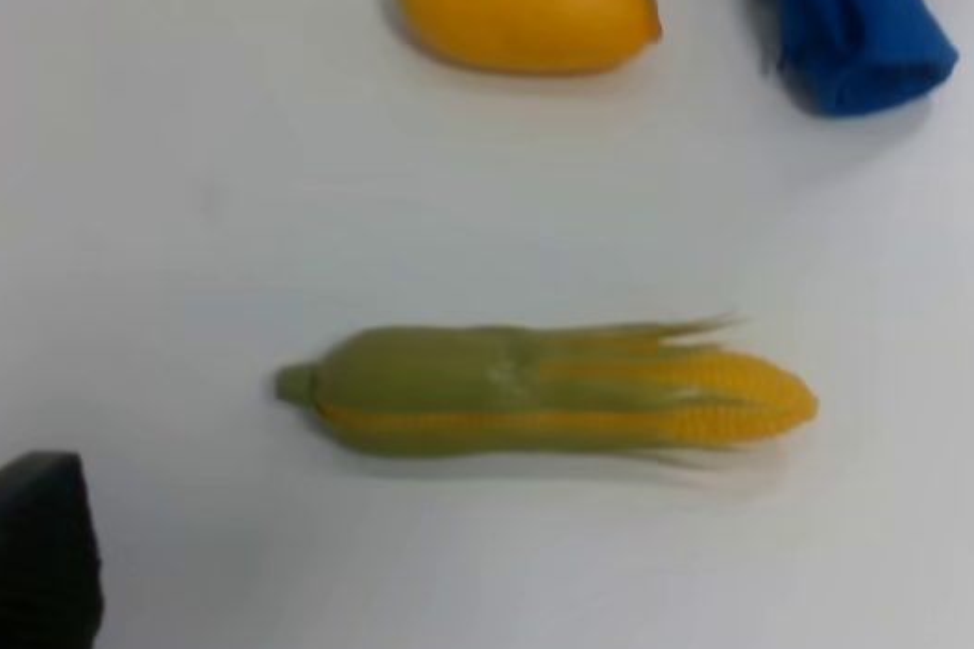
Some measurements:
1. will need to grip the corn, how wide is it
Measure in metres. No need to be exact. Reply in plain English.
That'd be about 0.05 m.
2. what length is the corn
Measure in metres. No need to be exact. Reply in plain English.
Approximately 0.20 m.
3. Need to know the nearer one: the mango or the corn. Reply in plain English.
Should be the corn.
